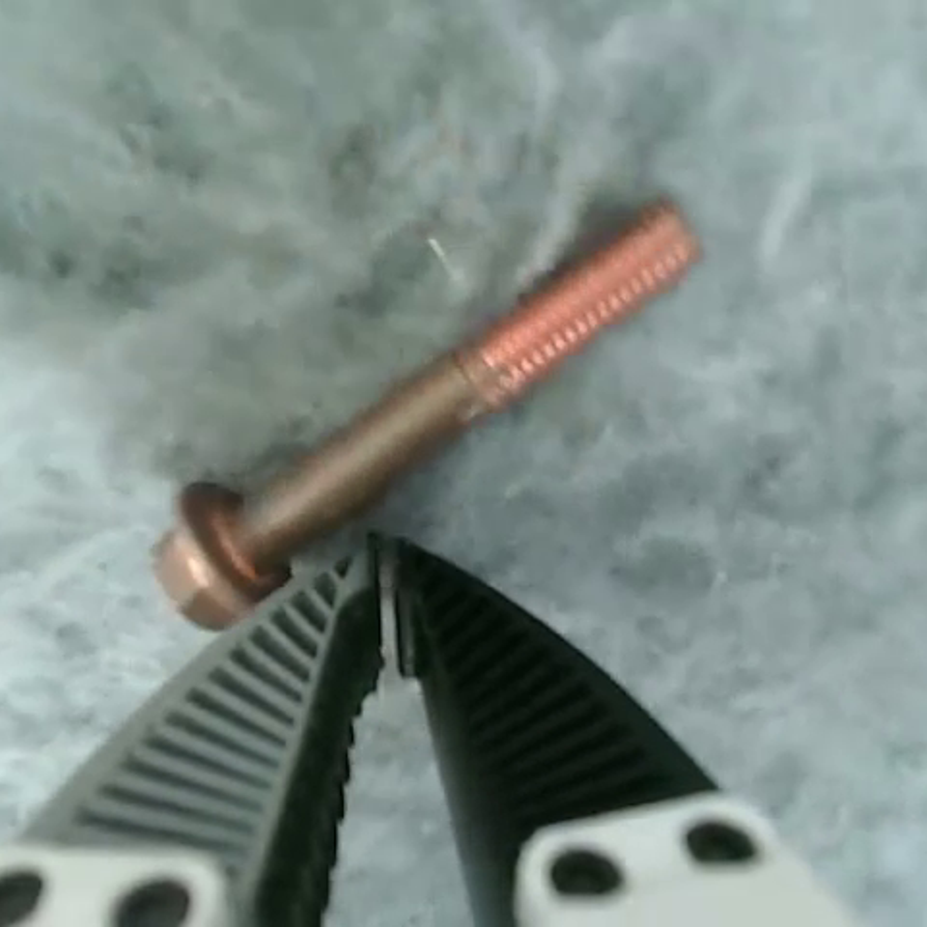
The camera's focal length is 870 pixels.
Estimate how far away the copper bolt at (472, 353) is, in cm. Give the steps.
True size ≈ 7.4 cm
Edges: (167, 587), (668, 203)
Apparent size = √((668 - 167)² + (587 - 203)²) = 631 px
Depth = focal length × true size / apparent size = 870 × 7.4 / 631 = 10.2 cm
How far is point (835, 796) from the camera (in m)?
0.14
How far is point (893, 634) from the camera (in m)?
0.12
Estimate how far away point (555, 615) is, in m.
0.12
